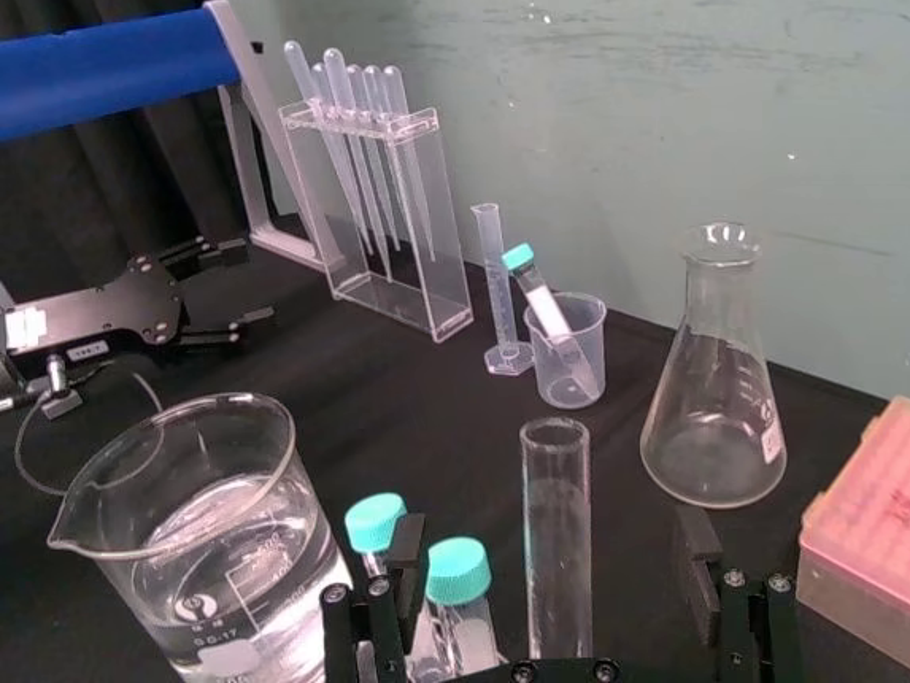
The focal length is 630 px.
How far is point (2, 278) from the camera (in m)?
1.036
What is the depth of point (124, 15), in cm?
80.6
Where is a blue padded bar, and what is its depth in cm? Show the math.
Pixel: (80, 75)
Edge pixels: (100, 25), (120, 110)
Size in the image = sqrt((120 - 100)^2 + (110 - 25)^2) = 87 px
True size: about 7.1 cm
Distance from the camera = focal length * true size / size in the image = 630 * 7.1 / 87 = 51.4 cm
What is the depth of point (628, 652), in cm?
29.9
